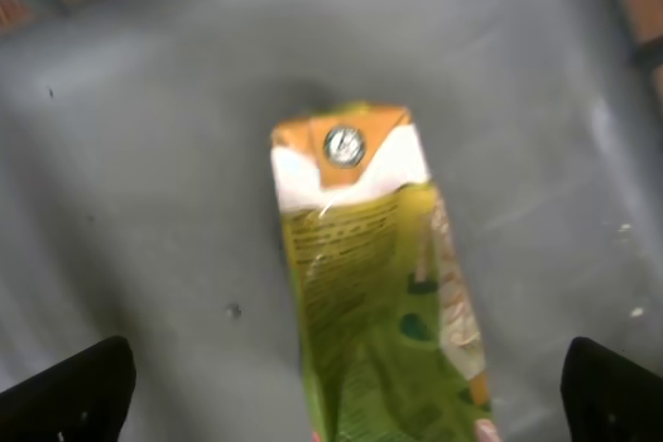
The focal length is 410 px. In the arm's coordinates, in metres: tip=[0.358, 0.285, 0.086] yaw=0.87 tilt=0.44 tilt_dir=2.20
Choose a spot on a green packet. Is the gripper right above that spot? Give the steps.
Green packet: at (394, 359)
Going straight down, the gripper lands at: (332, 343)
Offset right in the picture ≈ 0.017 m
Offset up in the picture ≈ -0.004 m
Picture right, in the arm's axes = (cos(yaw), sin(yaw)) = (cos(0.87), sin(0.87)) = (0.645, 0.764)
Picture up, in the arm's axes = (-sin(yaw), cos(yaw)) = (-0.764, 0.645)
Move = offset right × picture right + offset up × picture up = 0.017 × (0.645, 0.764) + (-0.004) × (-0.764, 0.645) = (0.014, 0.010) m
Target = tip + move = (0.358, 0.285) + (0.014, 0.010) = (0.372, 0.295) m
Distance to move = √(0.014² + 0.010²) = 0.017 m
Lined up (within 0.02 m)? 0.017 < 0.02, so yes
